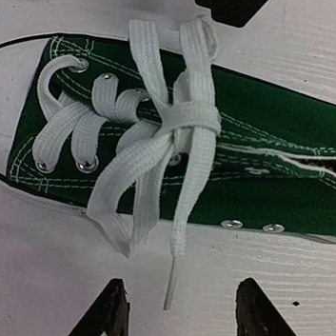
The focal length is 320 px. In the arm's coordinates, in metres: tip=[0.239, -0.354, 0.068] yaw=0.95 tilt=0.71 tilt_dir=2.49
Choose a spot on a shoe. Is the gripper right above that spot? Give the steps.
Shoe: pixel (299, 151)
Going straight down, the gripper lands at: (183, 259)
Error right in the image ~ 0.044 m
Error up in the image ~ 0.047 m
Image right, in the arm's axes = (cos(yaw), sin(yaw)) = (cos(0.95), sin(0.95)) = (0.582, 0.813)
Image up, in the arm's axes = (-sin(yaw), cos(yaw)) = (-0.813, 0.582)
Move = error right * image right + error up * image up = 0.044 * (0.582, 0.813) + 0.047 * (-0.813, 0.582) = (-0.013, 0.063) m
Goal = tip + move = (0.239, -0.354) + (-0.013, 0.063) = (0.226, -0.291) m
Length of the move = sqrt((-0.013)**2 + 0.063**2) = 0.064 m
Lined up (within 0.02 m)? 0.064 >= 0.02, so no
